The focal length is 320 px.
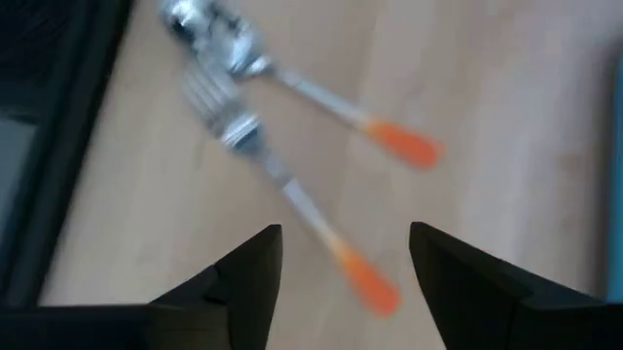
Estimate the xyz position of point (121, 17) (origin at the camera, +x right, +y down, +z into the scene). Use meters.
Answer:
(-0.114, -0.095, 0.184)

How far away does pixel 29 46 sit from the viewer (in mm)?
174

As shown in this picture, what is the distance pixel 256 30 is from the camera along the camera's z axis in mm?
207

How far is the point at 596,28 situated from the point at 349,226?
26.3 cm

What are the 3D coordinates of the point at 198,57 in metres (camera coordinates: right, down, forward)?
(-0.072, -0.074, 0.193)

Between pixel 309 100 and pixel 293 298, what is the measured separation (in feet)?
0.420

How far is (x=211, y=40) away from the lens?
18.5 centimetres

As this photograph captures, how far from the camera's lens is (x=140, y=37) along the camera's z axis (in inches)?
7.64

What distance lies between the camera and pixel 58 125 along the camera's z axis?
16.8 centimetres

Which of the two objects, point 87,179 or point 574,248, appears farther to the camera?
point 574,248

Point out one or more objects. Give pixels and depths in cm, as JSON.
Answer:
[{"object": "orange-handled fork", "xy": [283, 185], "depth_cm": 20.1}]

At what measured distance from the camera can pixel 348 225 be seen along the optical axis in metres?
0.206

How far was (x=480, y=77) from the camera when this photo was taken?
0.234 meters

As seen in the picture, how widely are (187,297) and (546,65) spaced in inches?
11.75

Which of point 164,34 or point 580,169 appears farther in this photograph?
point 580,169

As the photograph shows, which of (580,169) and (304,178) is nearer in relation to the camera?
(304,178)

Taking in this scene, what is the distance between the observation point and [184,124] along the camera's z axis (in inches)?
7.65

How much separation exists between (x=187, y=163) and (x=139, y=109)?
4.4 centimetres
